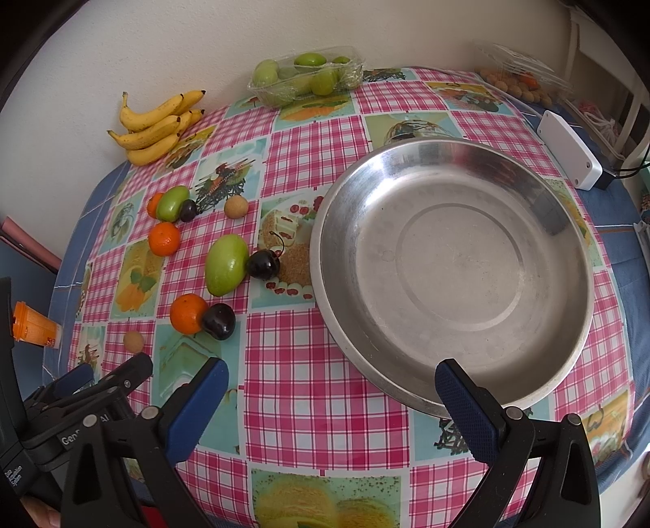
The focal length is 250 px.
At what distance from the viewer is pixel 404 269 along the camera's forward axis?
0.19 meters

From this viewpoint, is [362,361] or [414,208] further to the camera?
[414,208]

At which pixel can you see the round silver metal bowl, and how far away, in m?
(451, 264), 0.183 m

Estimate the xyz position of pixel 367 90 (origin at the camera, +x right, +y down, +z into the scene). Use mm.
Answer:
(60, -313, 306)

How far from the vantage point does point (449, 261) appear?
0.18 metres

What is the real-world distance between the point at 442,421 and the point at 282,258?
185mm

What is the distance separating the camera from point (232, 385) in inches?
7.20

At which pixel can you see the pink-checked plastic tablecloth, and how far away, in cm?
(325,374), 17.3 cm

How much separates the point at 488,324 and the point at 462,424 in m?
0.11

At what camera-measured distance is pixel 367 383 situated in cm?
16.4

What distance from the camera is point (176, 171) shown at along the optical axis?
0.33 meters

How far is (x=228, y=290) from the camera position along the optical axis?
0.20m

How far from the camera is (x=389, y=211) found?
209 mm

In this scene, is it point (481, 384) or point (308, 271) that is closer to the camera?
point (481, 384)

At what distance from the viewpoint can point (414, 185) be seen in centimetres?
21.3

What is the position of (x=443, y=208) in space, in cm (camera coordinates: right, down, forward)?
(10.2, -7.0, 20.1)

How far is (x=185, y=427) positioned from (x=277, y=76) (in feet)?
1.47

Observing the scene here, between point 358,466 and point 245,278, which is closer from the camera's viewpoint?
point 358,466

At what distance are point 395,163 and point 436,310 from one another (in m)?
0.14
